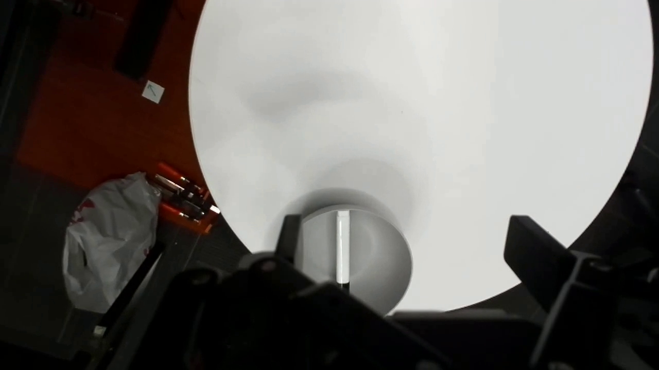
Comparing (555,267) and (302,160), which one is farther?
(302,160)

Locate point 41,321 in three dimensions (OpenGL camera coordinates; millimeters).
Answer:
(-1003, -468, -1305)

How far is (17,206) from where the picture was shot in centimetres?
116.1

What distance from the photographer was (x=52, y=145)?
111.8 centimetres

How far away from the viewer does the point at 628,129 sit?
527 millimetres

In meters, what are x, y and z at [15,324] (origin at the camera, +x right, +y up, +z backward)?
(-1.081, -0.472, -1.291)

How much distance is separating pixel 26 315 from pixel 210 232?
0.66 meters

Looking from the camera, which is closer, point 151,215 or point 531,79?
point 531,79

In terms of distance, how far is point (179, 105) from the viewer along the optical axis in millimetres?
1212

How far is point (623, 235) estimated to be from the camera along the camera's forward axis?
4.901 ft

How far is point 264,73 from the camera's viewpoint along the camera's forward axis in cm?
44.6

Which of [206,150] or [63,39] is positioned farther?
[63,39]

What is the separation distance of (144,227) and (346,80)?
88.0cm

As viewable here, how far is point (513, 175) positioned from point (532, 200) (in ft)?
0.17

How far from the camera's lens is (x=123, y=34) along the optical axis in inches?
41.98

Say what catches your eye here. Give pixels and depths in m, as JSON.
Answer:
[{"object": "square white floor tag", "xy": [152, 91], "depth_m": 1.160}, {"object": "round white desk", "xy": [515, 128], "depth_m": 0.505}, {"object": "round grey bowl", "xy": [381, 256], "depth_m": 0.528}]

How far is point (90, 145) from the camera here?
1139 millimetres

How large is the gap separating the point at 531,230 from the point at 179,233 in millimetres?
1392
